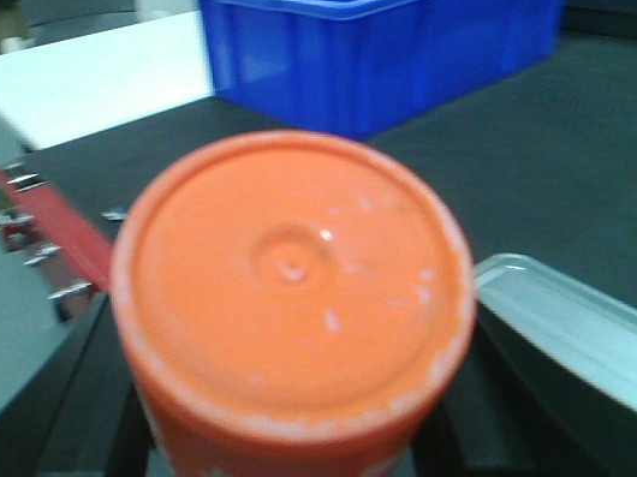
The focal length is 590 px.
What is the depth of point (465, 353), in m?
0.089
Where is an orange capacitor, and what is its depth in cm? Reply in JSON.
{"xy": [292, 285], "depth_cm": 8.3}
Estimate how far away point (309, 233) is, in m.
0.087
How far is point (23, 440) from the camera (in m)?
0.073
